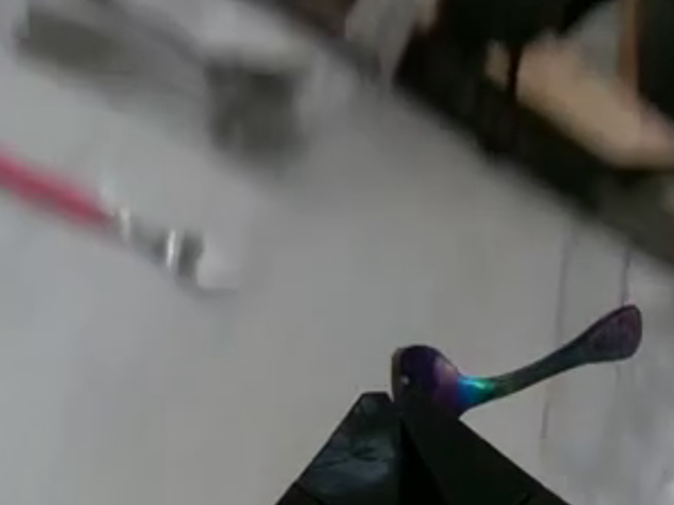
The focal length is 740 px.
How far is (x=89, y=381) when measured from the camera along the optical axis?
0.428 m

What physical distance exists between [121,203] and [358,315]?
0.182 meters

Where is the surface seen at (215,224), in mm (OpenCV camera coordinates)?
(-84, -19, 508)

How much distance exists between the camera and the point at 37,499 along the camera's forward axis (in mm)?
389

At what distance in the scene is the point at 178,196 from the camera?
503 mm

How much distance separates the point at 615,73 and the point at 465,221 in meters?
0.414

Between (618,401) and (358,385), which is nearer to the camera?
(358,385)

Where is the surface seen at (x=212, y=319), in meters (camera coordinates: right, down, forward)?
(-0.082, 0.044, 0.480)

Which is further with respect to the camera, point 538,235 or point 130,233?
point 538,235

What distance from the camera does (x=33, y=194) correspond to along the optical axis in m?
0.453

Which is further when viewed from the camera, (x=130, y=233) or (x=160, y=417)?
(x=130, y=233)

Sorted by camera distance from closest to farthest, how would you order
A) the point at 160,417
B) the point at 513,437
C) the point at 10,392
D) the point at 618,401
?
the point at 10,392
the point at 160,417
the point at 513,437
the point at 618,401

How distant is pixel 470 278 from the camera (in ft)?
1.954

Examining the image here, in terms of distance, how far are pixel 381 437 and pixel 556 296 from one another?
0.575 meters

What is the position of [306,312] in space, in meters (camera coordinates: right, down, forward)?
(-0.022, 0.043, 0.513)

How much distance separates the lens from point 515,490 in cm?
7.3

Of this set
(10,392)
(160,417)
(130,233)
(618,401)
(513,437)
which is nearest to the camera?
(10,392)

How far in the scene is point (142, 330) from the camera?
1.491 ft

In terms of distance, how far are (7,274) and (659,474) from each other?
1.710 ft

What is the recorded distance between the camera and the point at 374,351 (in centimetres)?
52.7

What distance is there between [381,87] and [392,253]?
0.152 m

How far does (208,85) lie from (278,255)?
135 mm

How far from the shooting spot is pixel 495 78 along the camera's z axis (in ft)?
2.241
